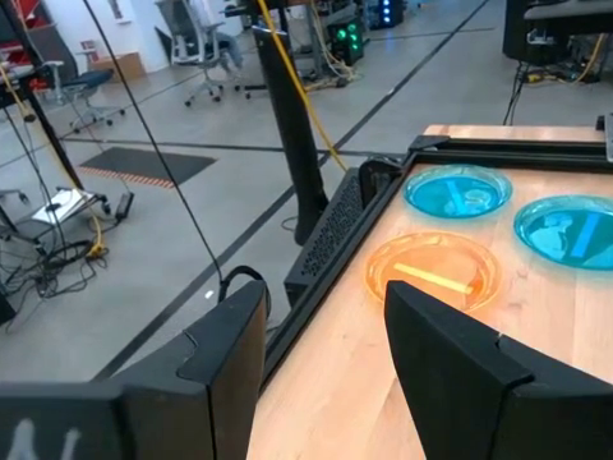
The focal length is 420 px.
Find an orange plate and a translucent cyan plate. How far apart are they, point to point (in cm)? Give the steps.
Orange plate: at (437, 261), depth: about 52.5 cm
Translucent cyan plate: at (455, 191), depth: about 64.4 cm
Offset in the image plane: about 12.4 cm
Depth offset = 64.4 - 52.5 = 11.9 cm
Straight-line distance = sqrt(offset in the image plane^2 + depth offset^2) = sqrt(12.4^2 + 11.9^2) = 17.2 cm
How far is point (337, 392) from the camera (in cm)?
39.7
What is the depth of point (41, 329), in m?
1.995
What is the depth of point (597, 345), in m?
0.383
